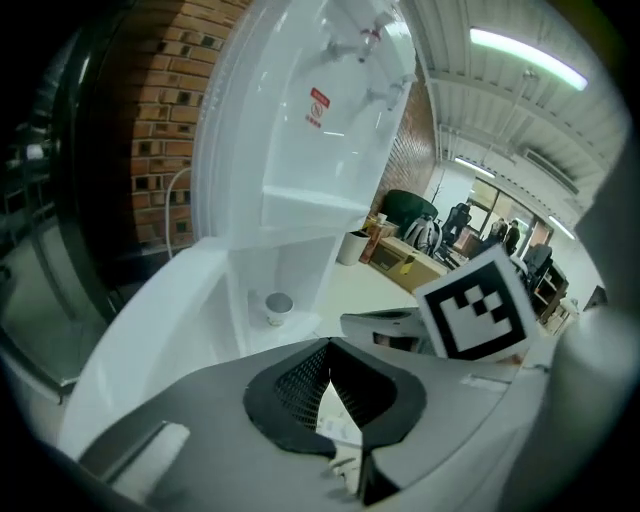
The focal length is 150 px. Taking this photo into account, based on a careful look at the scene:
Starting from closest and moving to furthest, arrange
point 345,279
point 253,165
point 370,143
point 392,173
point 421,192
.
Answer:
point 253,165 → point 370,143 → point 345,279 → point 392,173 → point 421,192

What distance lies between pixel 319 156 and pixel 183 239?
2.141 feet

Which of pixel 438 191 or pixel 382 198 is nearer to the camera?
pixel 382 198

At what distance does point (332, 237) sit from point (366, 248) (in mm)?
780

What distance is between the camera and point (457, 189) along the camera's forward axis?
3366 millimetres

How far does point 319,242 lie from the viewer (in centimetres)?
38.6

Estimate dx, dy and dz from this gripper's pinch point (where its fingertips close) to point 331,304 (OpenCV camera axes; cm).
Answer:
(3.0, 15.6, 54.2)

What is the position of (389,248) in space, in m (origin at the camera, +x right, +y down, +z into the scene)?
(0.467, -0.064, 1.007)

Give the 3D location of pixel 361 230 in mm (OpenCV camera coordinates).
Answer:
(283, -200, 1078)

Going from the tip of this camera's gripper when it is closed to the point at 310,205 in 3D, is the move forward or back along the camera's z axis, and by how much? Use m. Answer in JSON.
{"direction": "forward", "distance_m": 0.034}

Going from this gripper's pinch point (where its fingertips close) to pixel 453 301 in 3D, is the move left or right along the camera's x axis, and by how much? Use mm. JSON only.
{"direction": "right", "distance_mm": 74}

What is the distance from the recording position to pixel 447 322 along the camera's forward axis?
0.077 metres

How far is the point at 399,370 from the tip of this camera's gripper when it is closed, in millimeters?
62

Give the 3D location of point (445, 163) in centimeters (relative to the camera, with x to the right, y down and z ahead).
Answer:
(374.1, -288.4, 339.5)

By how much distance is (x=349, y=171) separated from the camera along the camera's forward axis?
229 millimetres

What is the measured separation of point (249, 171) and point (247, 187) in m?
0.013

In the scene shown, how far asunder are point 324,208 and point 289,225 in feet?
0.136

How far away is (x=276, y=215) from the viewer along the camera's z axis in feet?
0.441

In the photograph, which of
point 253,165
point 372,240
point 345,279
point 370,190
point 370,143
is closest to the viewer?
point 253,165

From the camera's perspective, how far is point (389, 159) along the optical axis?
1399 mm

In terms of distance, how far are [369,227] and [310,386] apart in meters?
1.064

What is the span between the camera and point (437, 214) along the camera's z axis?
147.1cm

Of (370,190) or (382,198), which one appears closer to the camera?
(370,190)

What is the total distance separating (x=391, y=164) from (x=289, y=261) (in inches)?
68.52

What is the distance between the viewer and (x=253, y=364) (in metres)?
0.063

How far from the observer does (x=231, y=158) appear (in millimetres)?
92

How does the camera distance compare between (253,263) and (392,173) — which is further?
(392,173)
